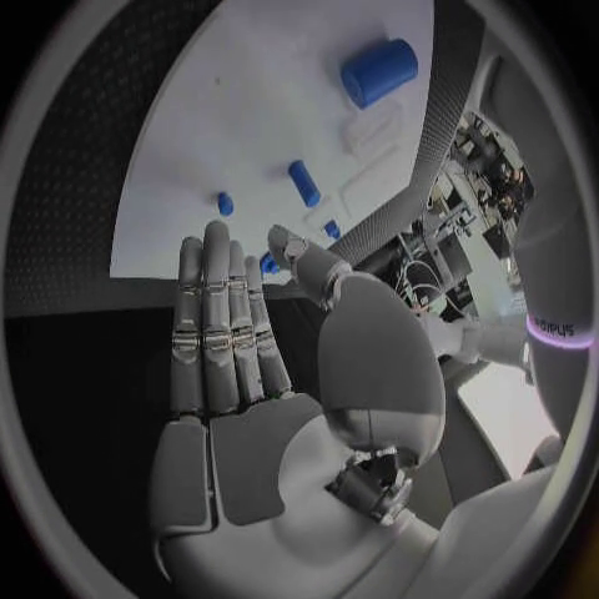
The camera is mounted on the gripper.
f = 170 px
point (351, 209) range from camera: 11.5 inches.
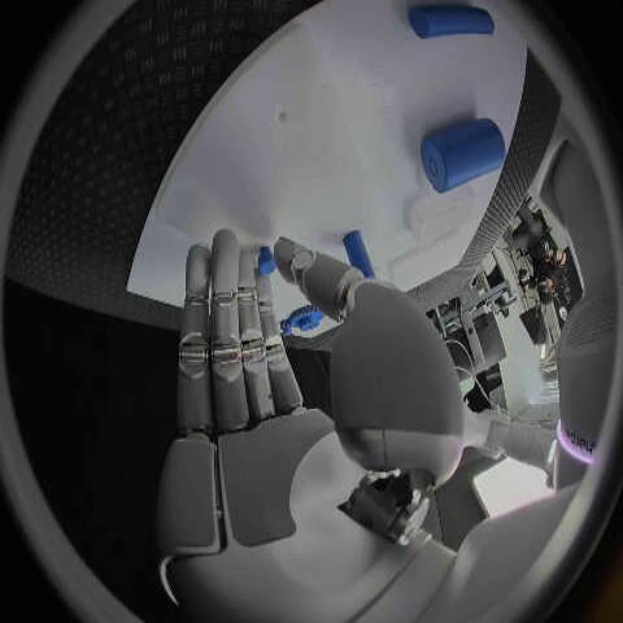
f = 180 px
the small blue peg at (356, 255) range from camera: 5.5 inches.
